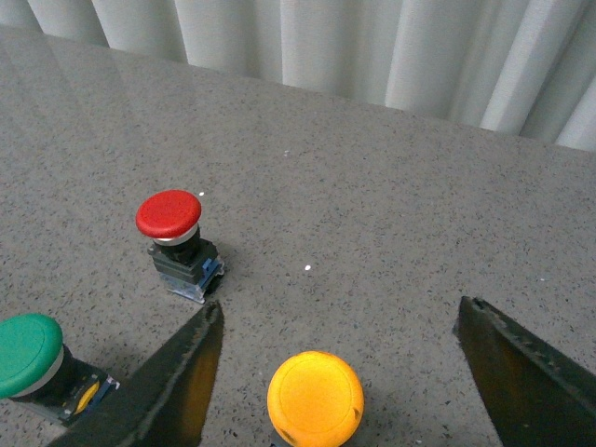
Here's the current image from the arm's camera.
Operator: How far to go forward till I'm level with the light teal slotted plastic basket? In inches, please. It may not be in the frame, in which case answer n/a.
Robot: n/a
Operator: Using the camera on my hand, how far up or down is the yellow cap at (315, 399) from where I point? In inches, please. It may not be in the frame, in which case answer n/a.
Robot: Down by 2.4 inches.
